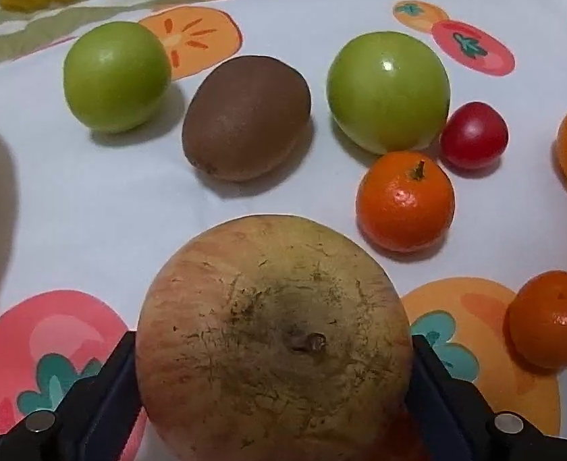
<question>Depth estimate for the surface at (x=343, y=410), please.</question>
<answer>The surface at (x=343, y=410) has a depth from the camera of 8.0 cm.</answer>
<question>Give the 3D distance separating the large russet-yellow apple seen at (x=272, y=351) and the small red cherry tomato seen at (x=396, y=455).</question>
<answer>The 3D distance between the large russet-yellow apple seen at (x=272, y=351) and the small red cherry tomato seen at (x=396, y=455) comes to 7.0 cm.</answer>
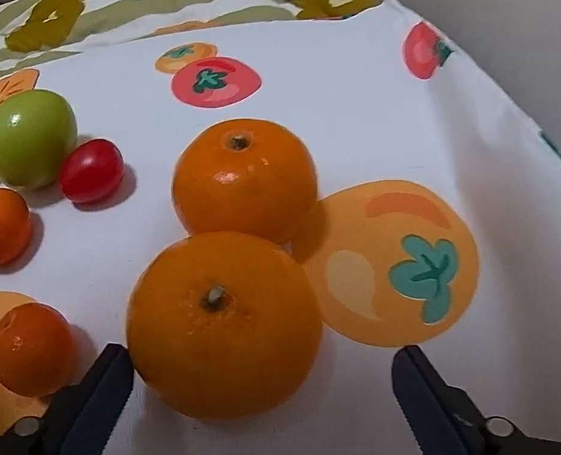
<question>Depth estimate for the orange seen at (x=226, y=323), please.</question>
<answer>The orange seen at (x=226, y=323) has a depth from the camera of 9.2 cm.</answer>
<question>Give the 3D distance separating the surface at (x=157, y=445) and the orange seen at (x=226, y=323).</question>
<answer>The 3D distance between the surface at (x=157, y=445) and the orange seen at (x=226, y=323) comes to 6.6 cm.</answer>
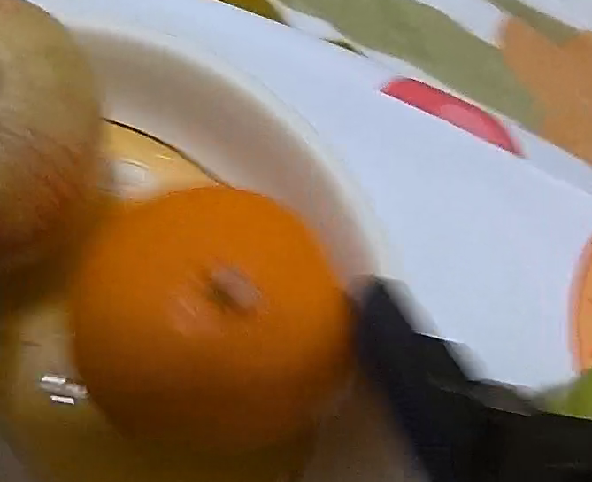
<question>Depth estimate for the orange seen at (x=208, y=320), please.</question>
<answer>The orange seen at (x=208, y=320) has a depth from the camera of 9.2 cm.</answer>
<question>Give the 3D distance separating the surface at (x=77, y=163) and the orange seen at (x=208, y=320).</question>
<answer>The 3D distance between the surface at (x=77, y=163) and the orange seen at (x=208, y=320) comes to 4.6 cm.</answer>
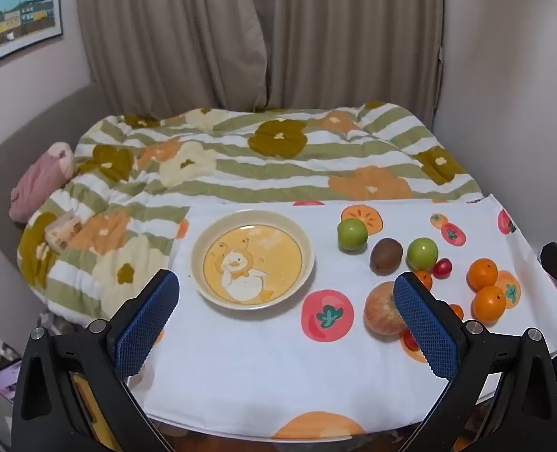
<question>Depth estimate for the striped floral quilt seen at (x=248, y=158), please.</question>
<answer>The striped floral quilt seen at (x=248, y=158) has a depth from the camera of 97.3 cm.</answer>
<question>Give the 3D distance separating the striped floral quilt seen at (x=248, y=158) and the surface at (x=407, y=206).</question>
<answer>The 3D distance between the striped floral quilt seen at (x=248, y=158) and the surface at (x=407, y=206) comes to 66.5 cm.</answer>
